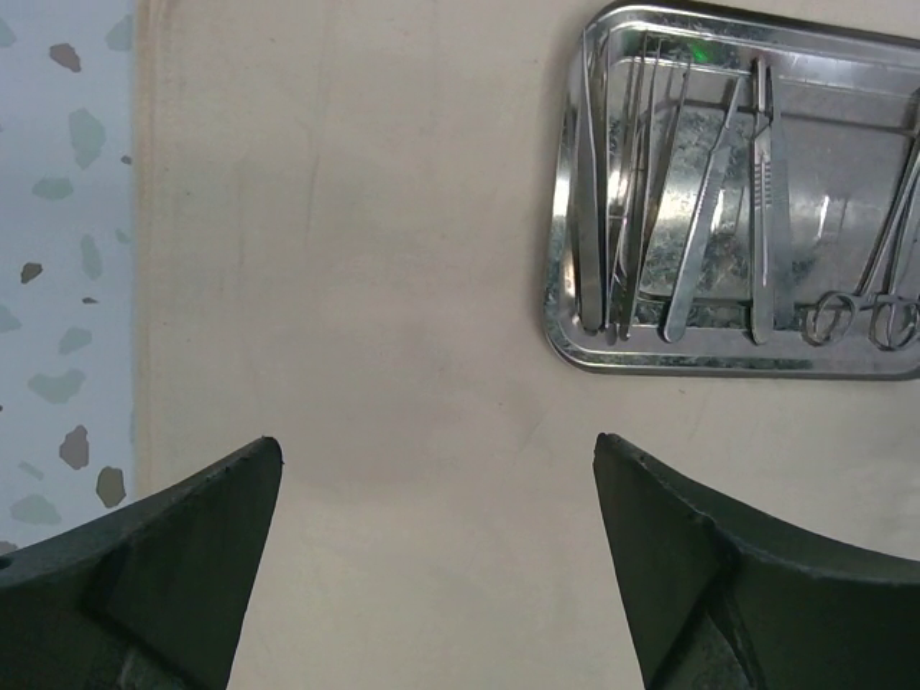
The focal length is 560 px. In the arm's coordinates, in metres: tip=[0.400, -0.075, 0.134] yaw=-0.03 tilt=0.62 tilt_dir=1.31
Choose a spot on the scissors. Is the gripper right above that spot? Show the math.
Scissors: pixel (896, 315)
Where the gripper would land: (406, 343)
Error right in the image ~ 0.268 m
Error up in the image ~ 0.008 m
Image right, in the arm's axes = (cos(yaw), sin(yaw)) = (cos(-0.03), sin(-0.03)) = (1.000, -0.030)
Image up, in the arm's axes = (-sin(yaw), cos(yaw)) = (0.030, 1.000)
Move = error right * image right + error up * image up = 0.268 * (1.000, -0.030) + 0.008 * (0.030, 1.000) = (0.268, 0.000) m
New position = tip + move = (0.400, -0.075) + (0.268, 0.000) = (0.668, -0.075) m
Distance to move = sqrt(0.268**2 + 0.000**2) = 0.268 m
Lined up (within 0.02 m)? 0.268 >= 0.02, so no
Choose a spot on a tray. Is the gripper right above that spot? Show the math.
Tray: pixel (848, 82)
Where the gripper would land: (406, 343)
Error right in the image ~ 0.214 m
Error up in the image ~ 0.122 m
Image right, in the arm's axes = (cos(yaw), sin(yaw)) = (cos(-0.03), sin(-0.03)) = (1.000, -0.030)
Image up, in the arm's axes = (-sin(yaw), cos(yaw)) = (0.030, 1.000)
Move = error right * image right + error up * image up = 0.214 * (1.000, -0.030) + 0.122 * (0.030, 1.000) = (0.218, 0.116) m
New position = tip + move = (0.400, -0.075) + (0.218, 0.116) = (0.618, 0.041) m
Distance to move = sqrt(0.218**2 + 0.116**2) = 0.247 m
Lined up (within 0.02 m)? 0.247 >= 0.02, so no
